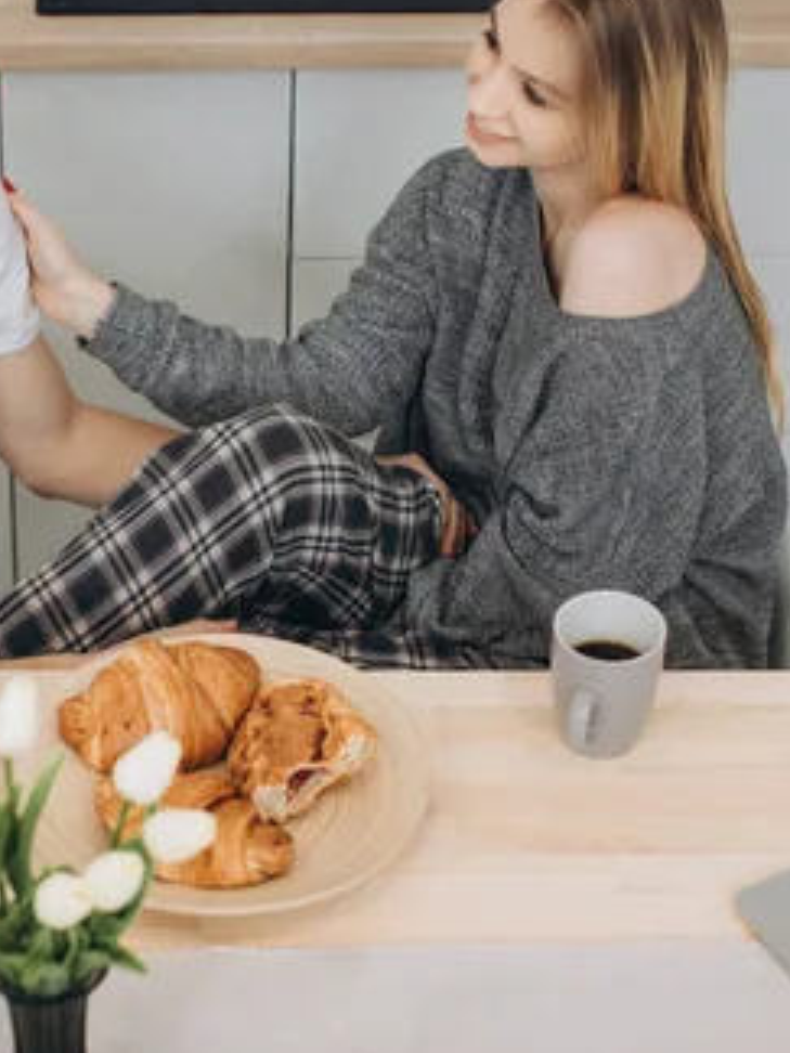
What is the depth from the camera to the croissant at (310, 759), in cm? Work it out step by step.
Edge pixels: (237, 790), (349, 699)
True span across the line of sight ≈ 9.3 cm
Span in the image = √((349 - 237)² + (790 - 699)²) = 144 px
Focal length ≈ 2560 px
Depth = focal length × true span / span in the image = 2560 × 9.3 / 144 = 165.3 cm
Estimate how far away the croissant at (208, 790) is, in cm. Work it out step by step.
Edge pixels: (95, 786), (294, 863)
True span across the line of sight ≈ 13.2 cm
Span in the image = √((294 - 95)² + (863 - 786)²) = 213 px
Depth = focal length × true span / span in the image = 2560 × 13.2 / 213 = 158.6 cm
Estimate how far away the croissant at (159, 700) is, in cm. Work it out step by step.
Edge pixels: (56, 710), (252, 705)
True span across the line of sight ≈ 12.7 cm
Span in the image = √((252 - 56)² + (710 - 705)²) = 196 px
Depth = focal length × true span / span in the image = 2560 × 12.7 / 196 = 165.9 cm
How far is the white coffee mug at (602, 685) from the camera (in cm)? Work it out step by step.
Edge pixels: (608, 590), (608, 758)
True span across the line of sight ≈ 11.1 cm
Span in the image = 758 - 590 = 168 px
Depth = focal length × true span / span in the image = 2560 × 11.1 / 168 = 169.1 cm
